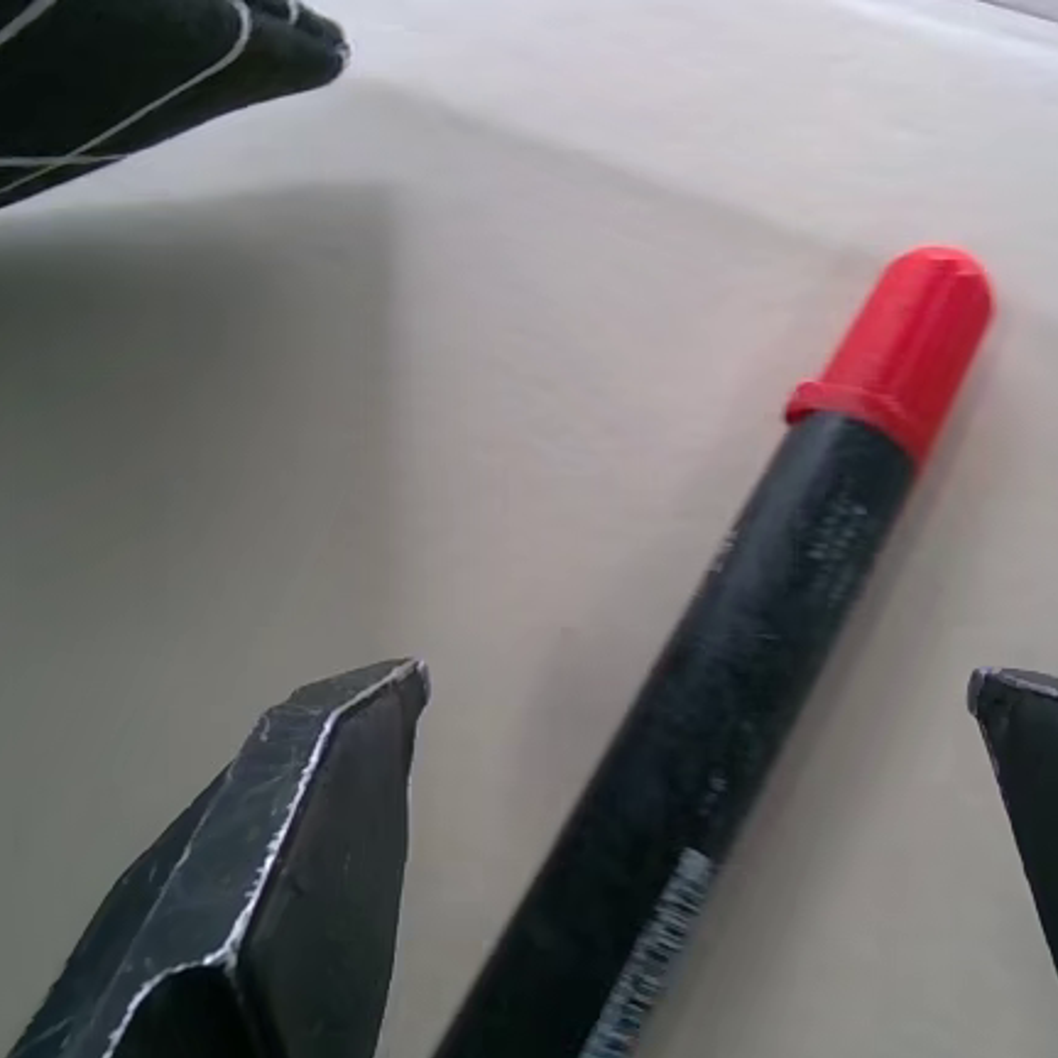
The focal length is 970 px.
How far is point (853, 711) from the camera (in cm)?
12.3
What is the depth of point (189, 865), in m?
0.063
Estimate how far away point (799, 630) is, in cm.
11.6
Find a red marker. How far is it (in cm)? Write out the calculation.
Position in the image: (571, 980)
Edges: (666, 649), (795, 720)
Size in pixels = sqrt((795 - 666)^2 + (720 - 649)^2) = 147 px
Real size: about 1.7 cm
Distance = focal length * real size / size in pixels = 970 * 1.7 / 147 = 11.2 cm
